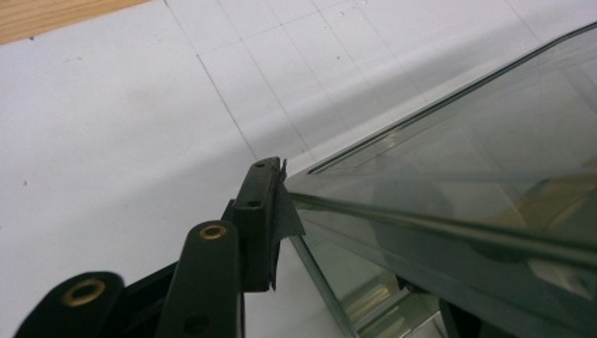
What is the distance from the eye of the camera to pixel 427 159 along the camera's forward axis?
183 mm

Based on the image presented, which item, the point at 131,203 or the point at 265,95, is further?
the point at 265,95

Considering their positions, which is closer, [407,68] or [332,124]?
[332,124]

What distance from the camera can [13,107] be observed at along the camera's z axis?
16.6 centimetres

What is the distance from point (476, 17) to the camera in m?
0.238

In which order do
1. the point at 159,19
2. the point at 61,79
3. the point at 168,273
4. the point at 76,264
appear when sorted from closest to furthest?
the point at 168,273 < the point at 76,264 < the point at 61,79 < the point at 159,19

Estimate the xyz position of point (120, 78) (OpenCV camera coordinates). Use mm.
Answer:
(-106, -54, 180)

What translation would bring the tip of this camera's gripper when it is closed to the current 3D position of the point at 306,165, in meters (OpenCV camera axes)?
(-0.005, -0.010, 0.068)

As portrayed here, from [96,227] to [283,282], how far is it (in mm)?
100

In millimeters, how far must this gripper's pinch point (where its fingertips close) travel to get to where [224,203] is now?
75

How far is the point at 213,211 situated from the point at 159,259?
0.035 metres

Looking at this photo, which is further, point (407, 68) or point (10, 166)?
point (407, 68)

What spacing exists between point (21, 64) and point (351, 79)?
0.196 meters

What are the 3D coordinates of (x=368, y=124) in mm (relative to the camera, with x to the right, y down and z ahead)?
(44, -29, 196)

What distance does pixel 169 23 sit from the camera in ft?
0.644

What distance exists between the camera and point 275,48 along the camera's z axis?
0.202 metres

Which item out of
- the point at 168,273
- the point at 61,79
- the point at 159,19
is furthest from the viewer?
the point at 159,19

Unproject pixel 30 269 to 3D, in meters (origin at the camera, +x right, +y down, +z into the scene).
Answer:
(-0.128, 0.048, 0.145)

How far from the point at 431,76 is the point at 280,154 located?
12.3cm

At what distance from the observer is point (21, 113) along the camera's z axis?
16.6 centimetres

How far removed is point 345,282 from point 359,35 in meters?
0.164

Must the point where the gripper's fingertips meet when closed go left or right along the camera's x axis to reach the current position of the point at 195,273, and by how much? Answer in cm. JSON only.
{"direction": "left", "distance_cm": 3.0}

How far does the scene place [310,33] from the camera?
0.210 metres

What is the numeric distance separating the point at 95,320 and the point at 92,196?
0.441ft

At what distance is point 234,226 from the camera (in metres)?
0.073

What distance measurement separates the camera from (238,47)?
0.198 m

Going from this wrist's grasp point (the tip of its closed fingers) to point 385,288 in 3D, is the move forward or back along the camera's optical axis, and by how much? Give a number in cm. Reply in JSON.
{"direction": "forward", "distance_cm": 5.2}
